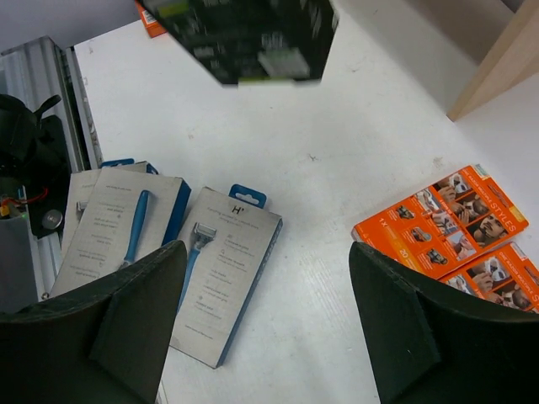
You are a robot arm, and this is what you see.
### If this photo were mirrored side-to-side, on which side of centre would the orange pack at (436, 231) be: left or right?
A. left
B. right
A

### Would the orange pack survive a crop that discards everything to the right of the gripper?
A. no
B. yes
A

